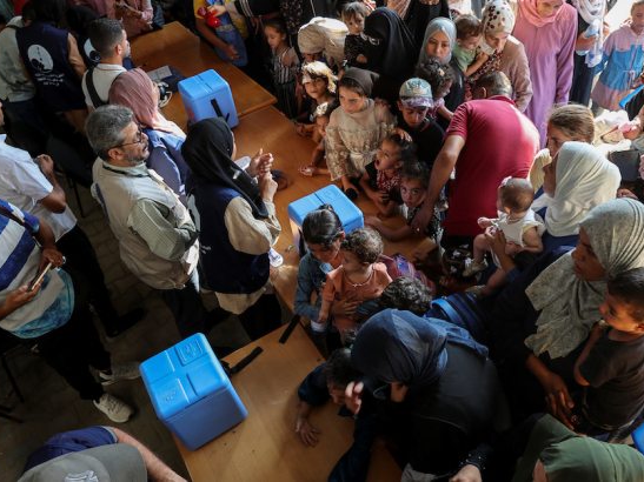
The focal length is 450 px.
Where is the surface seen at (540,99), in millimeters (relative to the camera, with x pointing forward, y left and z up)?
(3600, -1837, 1189)

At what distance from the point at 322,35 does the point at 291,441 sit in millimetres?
3013

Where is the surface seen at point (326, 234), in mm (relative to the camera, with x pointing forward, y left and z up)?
(2271, -28, 32)

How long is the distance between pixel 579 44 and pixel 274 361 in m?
3.53

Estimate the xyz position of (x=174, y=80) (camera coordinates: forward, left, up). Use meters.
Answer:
(4.44, 1.41, 1.55)

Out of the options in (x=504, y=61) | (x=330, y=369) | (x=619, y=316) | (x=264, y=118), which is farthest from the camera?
(x=264, y=118)

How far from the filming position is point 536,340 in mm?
1829

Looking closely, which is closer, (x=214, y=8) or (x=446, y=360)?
(x=446, y=360)

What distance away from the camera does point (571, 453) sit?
1369mm

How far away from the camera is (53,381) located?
3.59 meters

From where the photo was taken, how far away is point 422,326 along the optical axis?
1.63m

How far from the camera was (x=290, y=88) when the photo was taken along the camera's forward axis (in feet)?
14.2

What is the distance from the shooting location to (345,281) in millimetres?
2314

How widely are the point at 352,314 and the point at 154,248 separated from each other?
1223mm

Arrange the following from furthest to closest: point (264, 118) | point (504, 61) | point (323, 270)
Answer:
point (264, 118) > point (504, 61) > point (323, 270)

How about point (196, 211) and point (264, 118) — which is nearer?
point (196, 211)

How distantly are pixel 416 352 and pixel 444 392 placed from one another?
22 cm

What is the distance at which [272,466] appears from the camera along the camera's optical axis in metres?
2.08

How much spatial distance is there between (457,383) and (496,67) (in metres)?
2.71

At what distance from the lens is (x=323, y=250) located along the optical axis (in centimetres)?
232

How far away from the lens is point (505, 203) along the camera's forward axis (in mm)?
2160

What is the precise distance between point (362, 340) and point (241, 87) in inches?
133

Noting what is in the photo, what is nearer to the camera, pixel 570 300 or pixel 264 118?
pixel 570 300
